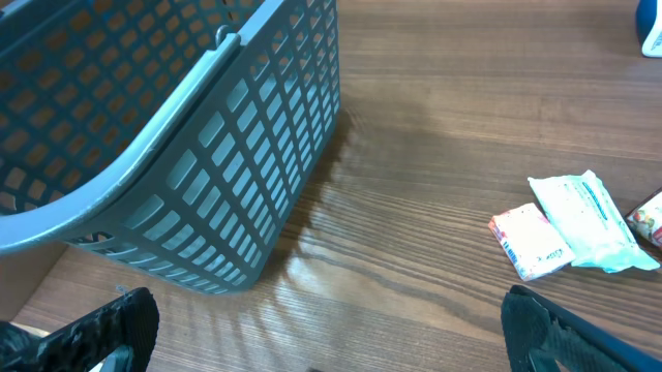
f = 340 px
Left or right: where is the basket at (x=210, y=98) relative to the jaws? left
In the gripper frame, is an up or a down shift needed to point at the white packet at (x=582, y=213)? down
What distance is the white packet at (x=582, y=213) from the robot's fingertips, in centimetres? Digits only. 38.3
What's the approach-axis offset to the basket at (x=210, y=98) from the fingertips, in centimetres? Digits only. 13.9
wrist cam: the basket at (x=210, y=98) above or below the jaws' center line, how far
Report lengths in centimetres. up by 3.0
